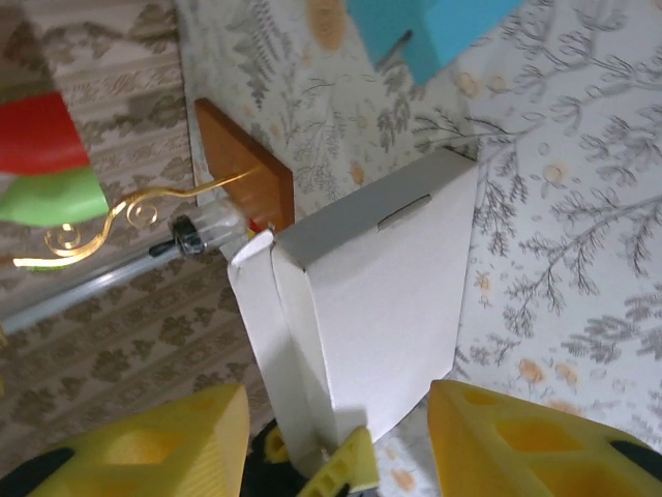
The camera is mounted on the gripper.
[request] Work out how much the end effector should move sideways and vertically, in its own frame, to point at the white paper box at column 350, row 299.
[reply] 8 millimetres to the right, 39 millimetres down
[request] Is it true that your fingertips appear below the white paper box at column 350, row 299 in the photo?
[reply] yes
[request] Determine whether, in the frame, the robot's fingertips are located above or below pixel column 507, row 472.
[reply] above
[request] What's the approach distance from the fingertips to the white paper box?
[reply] 106 millimetres
